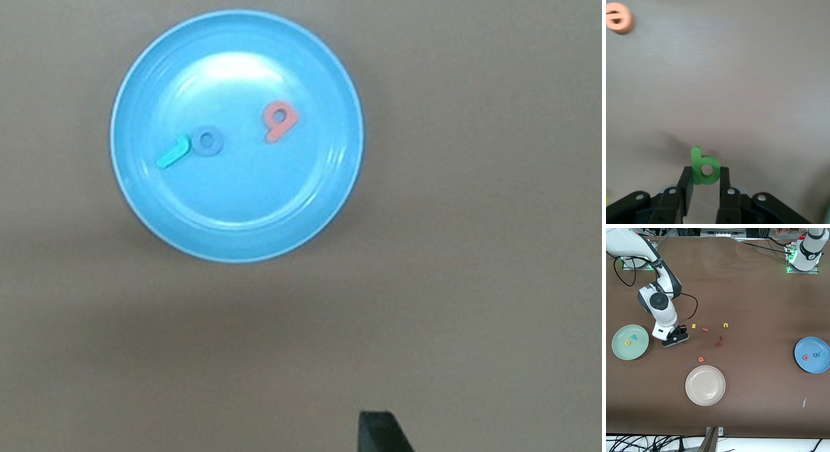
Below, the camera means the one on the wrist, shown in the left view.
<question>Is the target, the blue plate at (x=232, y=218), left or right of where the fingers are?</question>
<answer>Pretty sure it's right.</answer>
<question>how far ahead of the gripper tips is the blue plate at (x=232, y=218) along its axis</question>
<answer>39 centimeters.</answer>
